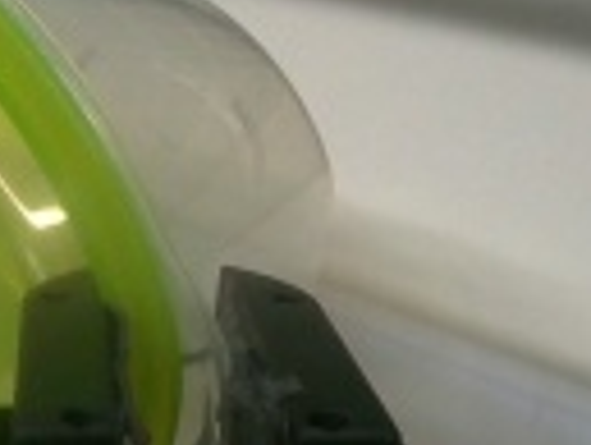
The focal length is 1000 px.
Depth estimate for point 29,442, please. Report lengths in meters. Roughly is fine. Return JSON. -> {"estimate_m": 0.07}
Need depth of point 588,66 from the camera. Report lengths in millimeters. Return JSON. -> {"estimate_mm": 254}
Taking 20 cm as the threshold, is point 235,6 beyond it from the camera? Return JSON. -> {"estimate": true}
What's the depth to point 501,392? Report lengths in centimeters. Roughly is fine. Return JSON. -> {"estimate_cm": 22}
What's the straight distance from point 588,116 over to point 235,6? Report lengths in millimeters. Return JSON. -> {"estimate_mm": 97}
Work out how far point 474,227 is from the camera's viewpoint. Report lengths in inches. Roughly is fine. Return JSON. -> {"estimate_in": 9}
